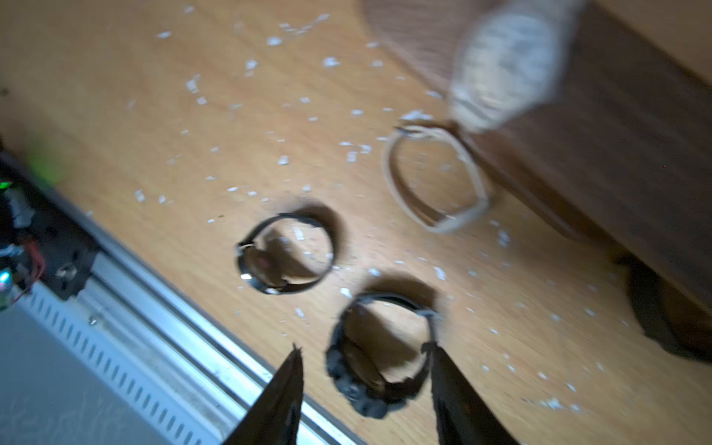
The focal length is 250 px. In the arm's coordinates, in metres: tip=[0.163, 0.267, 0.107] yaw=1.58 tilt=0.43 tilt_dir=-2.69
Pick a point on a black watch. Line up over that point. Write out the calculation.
Black watch: pixel (374, 396)
Going straight down, the gripper lands at: (387, 280)
Gap right in the picture ≈ -0.004 m
Gap up in the picture ≈ -0.057 m
Picture right, in the arm's axes = (cos(yaw), sin(yaw)) = (cos(1.58), sin(1.58)) = (-0.009, 1.000)
Picture up, in the arm's axes = (-sin(yaw), cos(yaw)) = (-1.000, -0.009)
Move = gap right × picture right + gap up × picture up = -0.004 × (-0.009, 1.000) + (-0.057) × (-1.000, -0.009) = (0.057, -0.003) m
Goal = tip + move = (0.163, 0.267) + (0.057, -0.003) = (0.220, 0.264) m
Distance to move = √(0.057² + (-0.003)²) = 0.057 m
Already lined up (within 0.02 m)? 0.057 ≥ 0.02, so no
